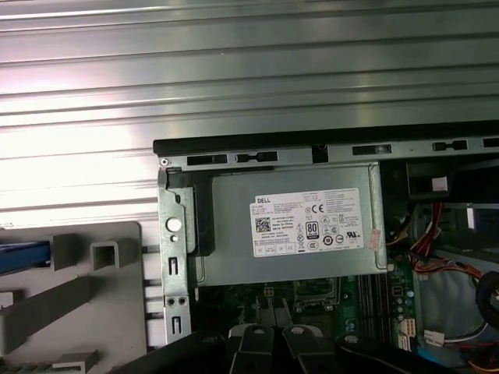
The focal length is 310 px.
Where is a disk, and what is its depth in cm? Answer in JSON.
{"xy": [19, 258], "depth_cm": 28.5}
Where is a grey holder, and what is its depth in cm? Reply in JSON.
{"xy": [86, 308], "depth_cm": 36.1}
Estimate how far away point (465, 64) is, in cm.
38.7
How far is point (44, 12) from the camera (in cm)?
38.3
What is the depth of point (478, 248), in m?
0.36
